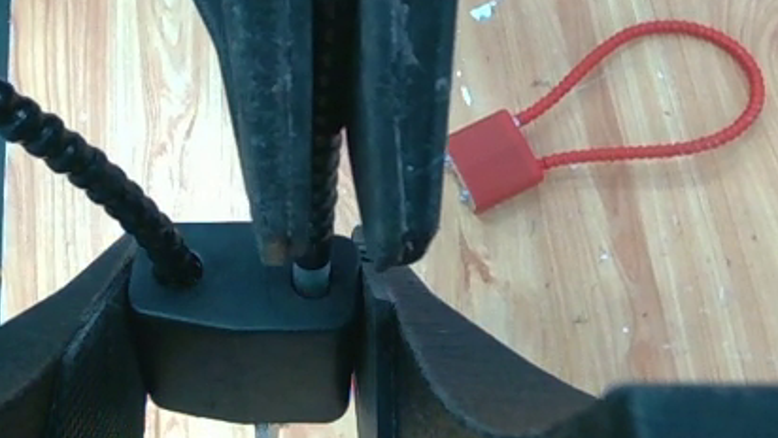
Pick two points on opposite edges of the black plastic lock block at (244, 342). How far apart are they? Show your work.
Actual span: about 3.2 cm
Edge pixels: (244, 223), (244, 421)
Span in pixels = 421 - 223 = 198 px
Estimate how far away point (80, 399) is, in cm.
8.7
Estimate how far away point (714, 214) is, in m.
0.329
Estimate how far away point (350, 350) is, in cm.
11.8
